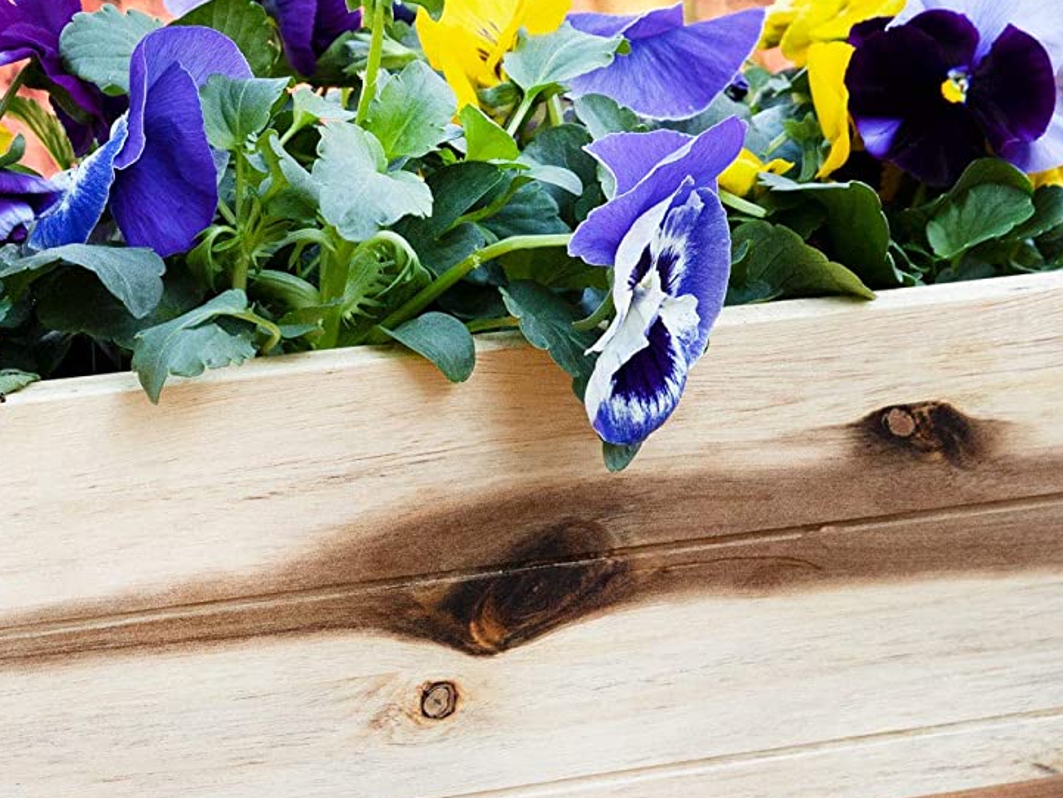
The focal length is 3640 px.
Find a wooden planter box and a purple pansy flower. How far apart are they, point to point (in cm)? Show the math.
Wooden planter box: at (384, 676), depth: about 91.5 cm
Purple pansy flower: at (658, 270), depth: about 87.0 cm
Difference across the image: about 11.8 cm
Depth difference = 91.5 - 87.0 = 4.5 cm
Total distance = sqrt(difference across the image^2 + depth difference^2) = sqrt(11.8^2 + 4.5^2) = 12.6 cm
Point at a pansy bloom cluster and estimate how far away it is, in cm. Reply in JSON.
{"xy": [277, 186], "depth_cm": 89.2}
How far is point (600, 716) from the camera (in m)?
0.944
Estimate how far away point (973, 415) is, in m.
0.948
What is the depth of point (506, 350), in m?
0.895
